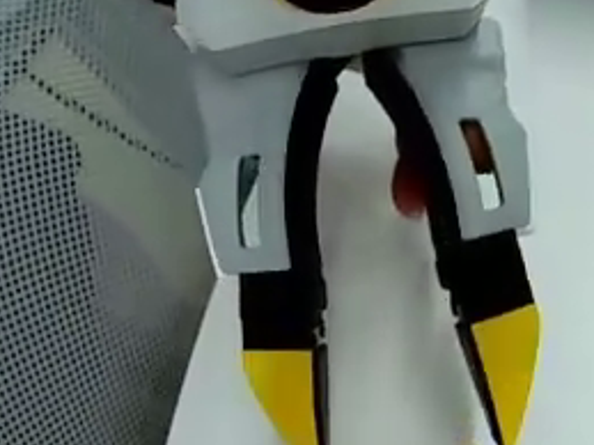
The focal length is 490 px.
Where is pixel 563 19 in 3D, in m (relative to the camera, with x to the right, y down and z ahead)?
(0.198, -0.169, 0.320)

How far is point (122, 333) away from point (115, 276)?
0.028m

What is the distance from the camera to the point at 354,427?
0.643 feet

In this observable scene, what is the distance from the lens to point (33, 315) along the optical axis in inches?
7.54

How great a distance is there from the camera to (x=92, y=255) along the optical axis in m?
0.216

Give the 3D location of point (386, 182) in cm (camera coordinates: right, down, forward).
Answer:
(4.8, -2.2, 26.0)

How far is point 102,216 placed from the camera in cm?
21.9

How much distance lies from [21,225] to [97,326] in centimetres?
6.1

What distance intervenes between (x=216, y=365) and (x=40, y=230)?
104mm

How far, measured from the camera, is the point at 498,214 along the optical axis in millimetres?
127

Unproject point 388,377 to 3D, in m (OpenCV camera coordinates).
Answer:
(0.040, 0.068, 0.205)

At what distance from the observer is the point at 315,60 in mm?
135

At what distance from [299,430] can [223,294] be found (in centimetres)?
11.6

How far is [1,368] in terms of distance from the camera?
0.176 meters

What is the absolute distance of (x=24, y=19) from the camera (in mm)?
175

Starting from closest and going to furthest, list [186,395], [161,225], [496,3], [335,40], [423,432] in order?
[335,40] < [423,432] < [186,395] < [161,225] < [496,3]

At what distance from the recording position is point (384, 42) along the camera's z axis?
12.7cm

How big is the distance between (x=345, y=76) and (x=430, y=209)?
0.196m

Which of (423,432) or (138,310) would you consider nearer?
(423,432)

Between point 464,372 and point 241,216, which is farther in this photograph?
point 464,372

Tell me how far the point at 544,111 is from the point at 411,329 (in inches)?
6.57

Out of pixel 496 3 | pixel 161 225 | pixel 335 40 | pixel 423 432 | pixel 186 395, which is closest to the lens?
pixel 335 40
